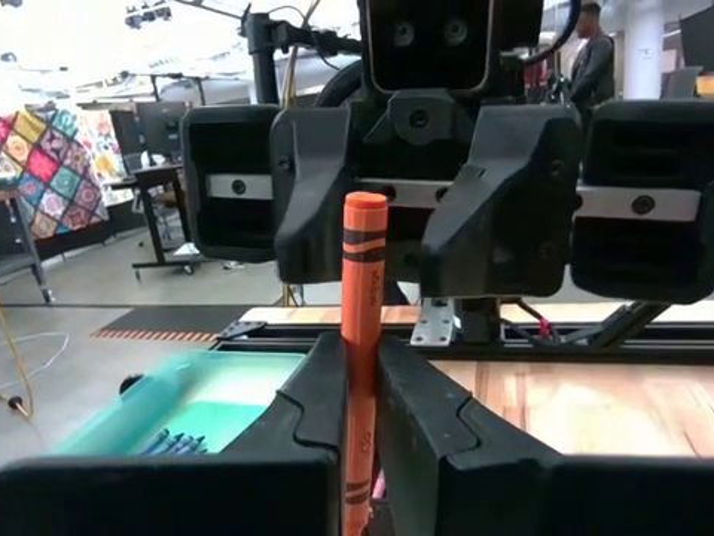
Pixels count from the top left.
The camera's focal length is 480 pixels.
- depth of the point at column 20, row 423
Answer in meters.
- 2.161 m
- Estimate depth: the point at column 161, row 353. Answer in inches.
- 107.2 in
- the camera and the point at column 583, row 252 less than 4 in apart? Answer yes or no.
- No
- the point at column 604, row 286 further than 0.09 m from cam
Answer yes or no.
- Yes
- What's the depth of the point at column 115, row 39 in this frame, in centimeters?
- 508.1 cm
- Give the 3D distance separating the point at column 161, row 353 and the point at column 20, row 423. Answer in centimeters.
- 77.3 cm
